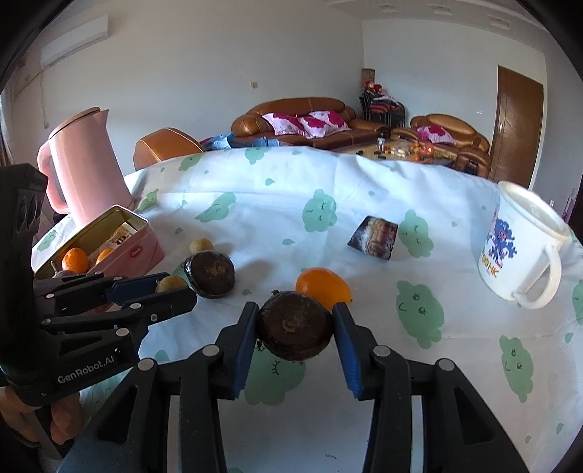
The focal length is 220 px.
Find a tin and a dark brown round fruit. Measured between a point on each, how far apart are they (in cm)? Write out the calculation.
Tin: pixel (142, 251), depth ≈ 20.3 cm
Dark brown round fruit: pixel (293, 328), depth ≈ 10.2 cm
Gap across the image ≈ 16.9 cm
Depth gap = 20.3 - 10.2 = 10.1 cm
Straight-line distance = √(gap across the image² + depth gap²) = √(16.9² + 10.1²) = 19.7 cm
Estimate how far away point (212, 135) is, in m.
2.231
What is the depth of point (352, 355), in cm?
7.7
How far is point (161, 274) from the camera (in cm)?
15.4
